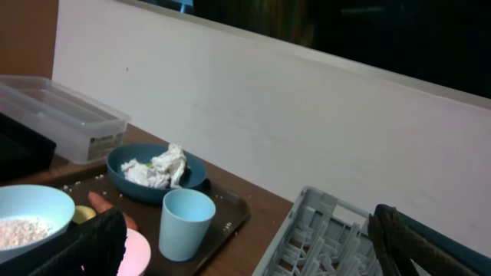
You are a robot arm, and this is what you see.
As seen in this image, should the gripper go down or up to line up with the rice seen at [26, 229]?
Down.
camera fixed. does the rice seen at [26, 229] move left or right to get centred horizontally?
Right.
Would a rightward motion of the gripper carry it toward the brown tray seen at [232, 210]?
No.
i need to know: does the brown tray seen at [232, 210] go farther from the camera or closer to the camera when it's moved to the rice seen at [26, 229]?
Closer.
